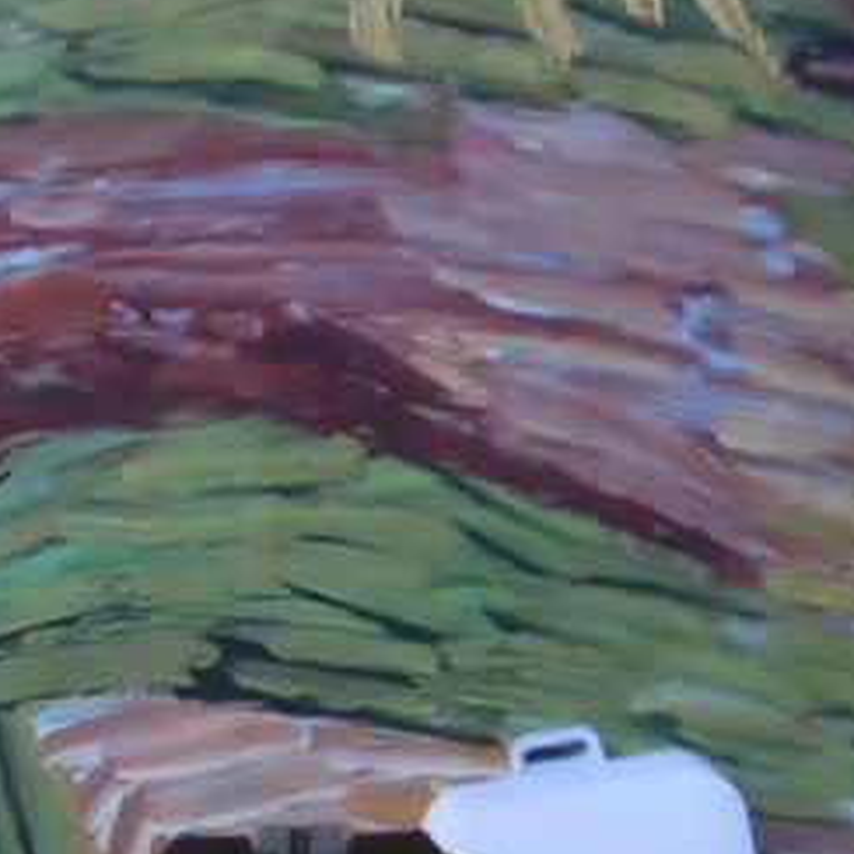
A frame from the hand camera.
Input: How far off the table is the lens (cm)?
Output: 38.8 cm
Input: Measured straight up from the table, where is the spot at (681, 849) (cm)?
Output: 2.8 cm
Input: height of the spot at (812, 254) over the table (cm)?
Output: 0.0 cm
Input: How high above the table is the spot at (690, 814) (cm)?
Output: 2.8 cm
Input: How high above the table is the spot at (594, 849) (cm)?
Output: 2.8 cm
